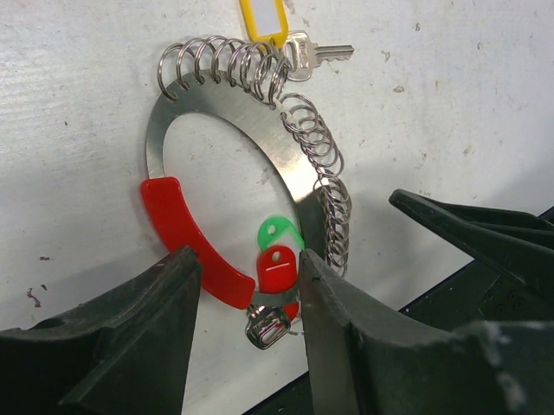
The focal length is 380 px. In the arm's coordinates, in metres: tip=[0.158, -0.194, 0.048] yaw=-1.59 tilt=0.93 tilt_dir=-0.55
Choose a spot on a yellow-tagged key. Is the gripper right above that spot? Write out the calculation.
Yellow-tagged key: at (265, 17)
Going straight down, the gripper lands at: (203, 238)
Error right in the image ~ 0.033 m
Error up in the image ~ 0.109 m
Image right, in the arm's axes = (cos(yaw), sin(yaw)) = (cos(-1.59), sin(-1.59)) = (-0.019, -1.000)
Image up, in the arm's axes = (-sin(yaw), cos(yaw)) = (1.000, -0.019)
Move = error right * image right + error up * image up = 0.033 * (-0.019, -1.000) + 0.109 * (1.000, -0.019) = (0.108, -0.035) m
Goal = tip + move = (0.158, -0.194) + (0.108, -0.035) = (0.266, -0.229) m
Distance to move = sqrt(0.108**2 + (-0.035)**2) = 0.114 m
Lined up (within 0.02 m)? 0.114 >= 0.02, so no
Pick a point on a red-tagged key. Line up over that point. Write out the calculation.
Red-tagged key: at (275, 263)
Going straight down, the gripper lands at: (203, 238)
Error right in the image ~ 0.041 m
Error up in the image ~ -0.017 m
Image right, in the arm's axes = (cos(yaw), sin(yaw)) = (cos(-1.59), sin(-1.59)) = (-0.019, -1.000)
Image up, in the arm's axes = (-sin(yaw), cos(yaw)) = (1.000, -0.019)
Move = error right * image right + error up * image up = 0.041 * (-0.019, -1.000) + (-0.017) * (1.000, -0.019) = (-0.018, -0.041) m
Goal = tip + move = (0.158, -0.194) + (-0.018, -0.041) = (0.140, -0.235) m
Distance to move = sqrt((-0.018)**2 + (-0.041)**2) = 0.045 m
Already lined up (within 0.02 m)? 0.045 >= 0.02, so no
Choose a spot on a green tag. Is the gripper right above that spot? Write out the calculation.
Green tag: at (278, 225)
Going straight down, the gripper lands at: (203, 238)
Error right in the image ~ 0.044 m
Error up in the image ~ 0.003 m
Image right, in the arm's axes = (cos(yaw), sin(yaw)) = (cos(-1.59), sin(-1.59)) = (-0.019, -1.000)
Image up, in the arm's axes = (-sin(yaw), cos(yaw)) = (1.000, -0.019)
Move = error right * image right + error up * image up = 0.044 * (-0.019, -1.000) + 0.003 * (1.000, -0.019) = (0.002, -0.044) m
Goal = tip + move = (0.158, -0.194) + (0.002, -0.044) = (0.160, -0.238) m
Distance to move = sqrt(0.002**2 + (-0.044)**2) = 0.044 m
Lined up (within 0.02 m)? 0.044 >= 0.02, so no
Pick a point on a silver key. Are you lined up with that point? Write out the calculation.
Silver key: at (308, 56)
Going straight down, the gripper lands at: (203, 238)
Error right in the image ~ 0.061 m
Error up in the image ~ 0.094 m
Image right, in the arm's axes = (cos(yaw), sin(yaw)) = (cos(-1.59), sin(-1.59)) = (-0.019, -1.000)
Image up, in the arm's axes = (-sin(yaw), cos(yaw)) = (1.000, -0.019)
Move = error right * image right + error up * image up = 0.061 * (-0.019, -1.000) + 0.094 * (1.000, -0.019) = (0.093, -0.063) m
Goal = tip + move = (0.158, -0.194) + (0.093, -0.063) = (0.251, -0.257) m
Distance to move = sqrt(0.093**2 + (-0.063)**2) = 0.112 m
Lined up (within 0.02 m)? 0.112 >= 0.02, so no
